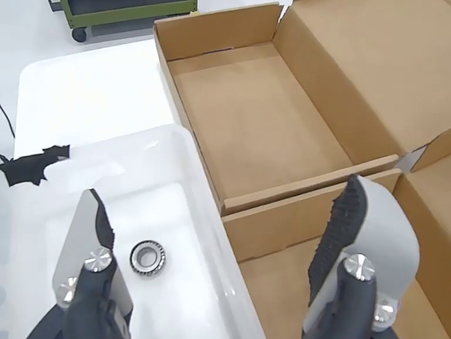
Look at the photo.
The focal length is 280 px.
Prompt: To pick up the bearing, how wide is it across?
Options: 3.8 centimetres | 6.0 centimetres | 15.0 centimetres | 9.5 centimetres
Response: 3.8 centimetres

Prompt: What's the spatial distance between the cardboard box seen at (286, 222) and the bearing seen at (146, 256)?
Options: 9.8 centimetres | 15.4 centimetres
Response: 15.4 centimetres

